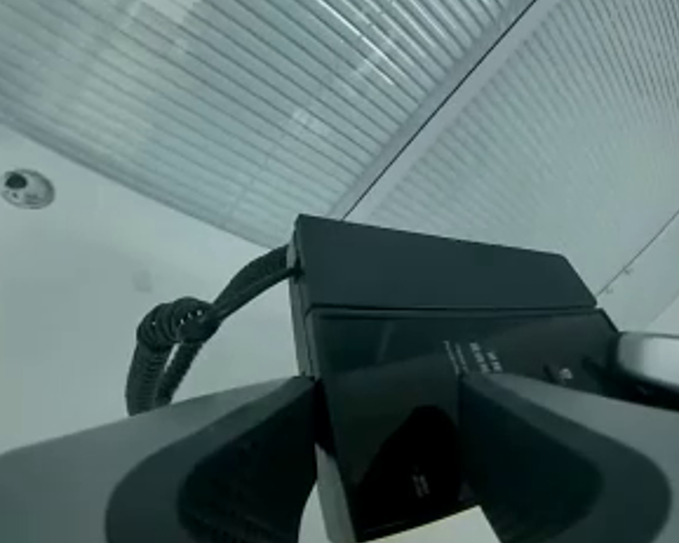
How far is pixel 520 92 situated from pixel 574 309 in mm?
552

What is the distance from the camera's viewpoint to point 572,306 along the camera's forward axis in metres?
0.124

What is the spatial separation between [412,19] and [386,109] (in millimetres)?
141

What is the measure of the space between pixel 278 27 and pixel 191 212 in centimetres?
31.4

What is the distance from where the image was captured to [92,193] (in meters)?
0.412

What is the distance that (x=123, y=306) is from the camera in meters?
0.354

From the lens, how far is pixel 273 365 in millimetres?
444

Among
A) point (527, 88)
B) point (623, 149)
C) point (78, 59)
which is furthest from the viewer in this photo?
point (623, 149)

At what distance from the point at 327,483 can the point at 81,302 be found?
0.338m

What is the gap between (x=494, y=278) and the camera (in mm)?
123

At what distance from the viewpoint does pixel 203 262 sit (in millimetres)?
482

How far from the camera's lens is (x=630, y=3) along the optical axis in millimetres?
408

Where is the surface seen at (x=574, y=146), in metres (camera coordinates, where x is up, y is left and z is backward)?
(0.256, -0.506, -0.630)

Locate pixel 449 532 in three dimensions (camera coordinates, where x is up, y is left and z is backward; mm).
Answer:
(-357, -136, -424)

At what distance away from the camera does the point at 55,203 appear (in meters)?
0.362

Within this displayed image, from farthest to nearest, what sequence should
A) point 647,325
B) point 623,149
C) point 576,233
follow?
point 647,325 → point 576,233 → point 623,149

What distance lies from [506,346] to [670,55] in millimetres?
933

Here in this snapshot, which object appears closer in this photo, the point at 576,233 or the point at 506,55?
the point at 506,55

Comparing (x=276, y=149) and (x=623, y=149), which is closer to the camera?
(x=276, y=149)

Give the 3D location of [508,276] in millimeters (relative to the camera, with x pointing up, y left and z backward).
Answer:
(-3, -63, -124)

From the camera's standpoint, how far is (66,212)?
1.206ft

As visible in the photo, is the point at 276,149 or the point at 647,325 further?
the point at 647,325

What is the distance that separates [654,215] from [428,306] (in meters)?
1.301
